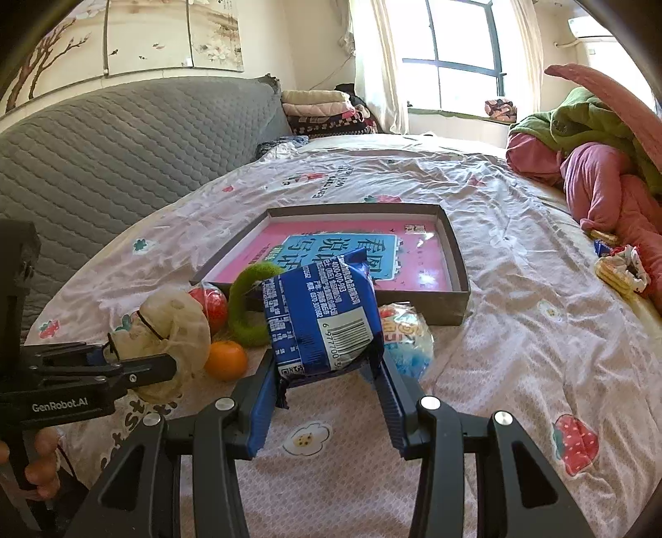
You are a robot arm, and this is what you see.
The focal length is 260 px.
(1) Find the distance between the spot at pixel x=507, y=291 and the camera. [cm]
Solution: 23.3 cm.
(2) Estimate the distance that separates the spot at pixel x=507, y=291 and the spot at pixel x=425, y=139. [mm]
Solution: 1385 mm.
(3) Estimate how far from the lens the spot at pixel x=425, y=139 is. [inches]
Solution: 48.5 in.
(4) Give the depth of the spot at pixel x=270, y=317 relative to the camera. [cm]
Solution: 11.2 cm.
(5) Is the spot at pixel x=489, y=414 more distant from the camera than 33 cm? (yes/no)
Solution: No.
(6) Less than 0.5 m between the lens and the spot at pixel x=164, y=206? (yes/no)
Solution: No.
